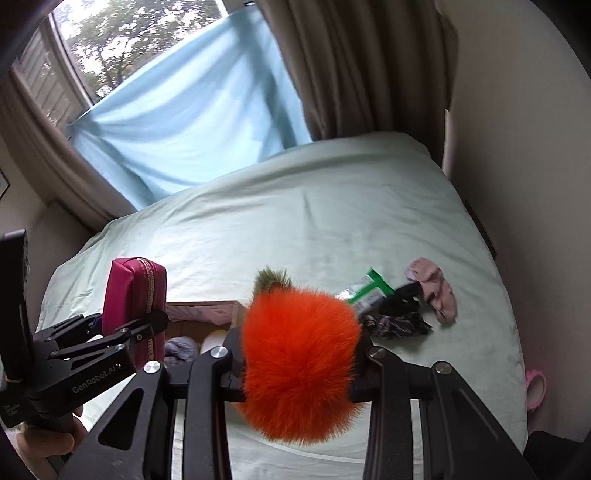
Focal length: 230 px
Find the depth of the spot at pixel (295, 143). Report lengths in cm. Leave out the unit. 94.9
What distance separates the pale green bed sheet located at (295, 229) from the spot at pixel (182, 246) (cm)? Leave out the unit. 37.7
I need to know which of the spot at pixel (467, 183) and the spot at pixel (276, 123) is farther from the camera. spot at pixel (276, 123)
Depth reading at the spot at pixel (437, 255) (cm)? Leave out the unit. 40.0
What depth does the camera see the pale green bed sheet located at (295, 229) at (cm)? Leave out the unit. 55.4
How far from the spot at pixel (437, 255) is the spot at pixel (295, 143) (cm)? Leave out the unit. 79.2
